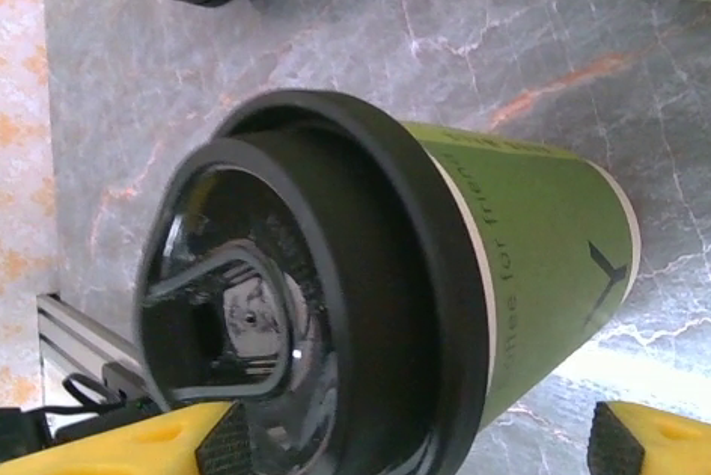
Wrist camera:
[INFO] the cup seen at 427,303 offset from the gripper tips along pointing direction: 1.1 cm
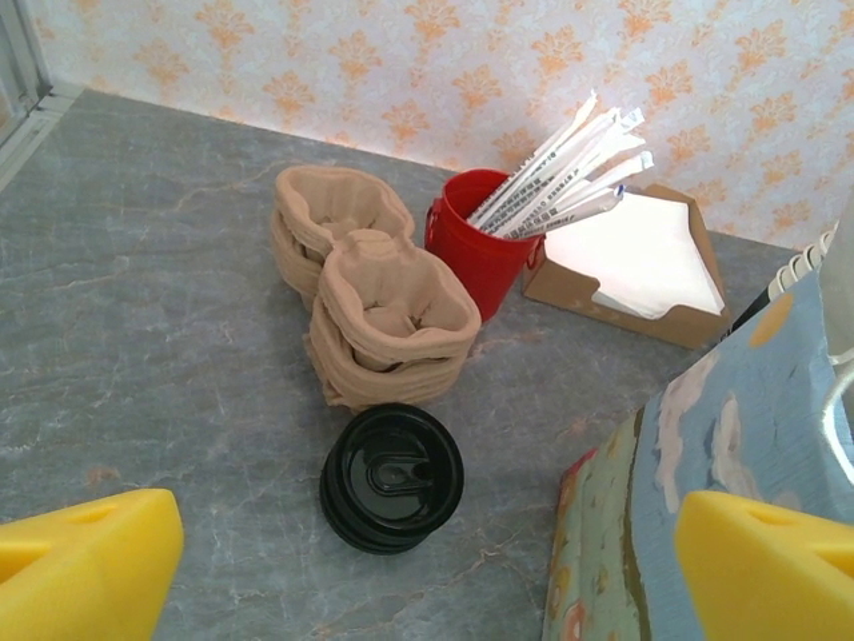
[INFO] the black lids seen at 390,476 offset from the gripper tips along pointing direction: 20.6 cm
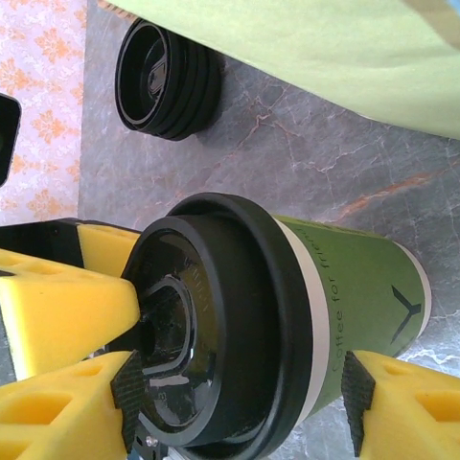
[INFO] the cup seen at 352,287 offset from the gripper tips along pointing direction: 3.6 cm
